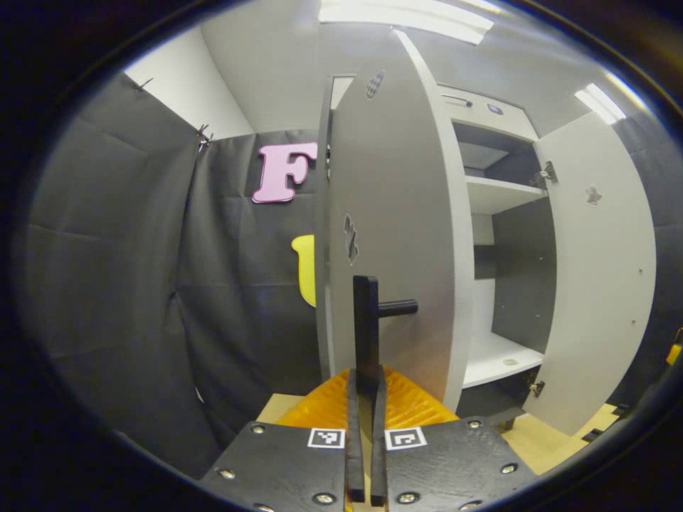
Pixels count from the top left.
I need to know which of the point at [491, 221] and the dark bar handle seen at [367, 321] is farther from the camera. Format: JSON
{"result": "point at [491, 221]"}
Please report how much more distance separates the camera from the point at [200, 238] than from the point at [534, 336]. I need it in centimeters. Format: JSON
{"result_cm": 18.8}
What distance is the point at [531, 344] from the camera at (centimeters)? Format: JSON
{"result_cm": 18.6}
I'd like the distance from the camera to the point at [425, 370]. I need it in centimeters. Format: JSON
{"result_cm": 9.4}
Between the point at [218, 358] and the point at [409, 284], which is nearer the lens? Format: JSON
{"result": "point at [409, 284]"}
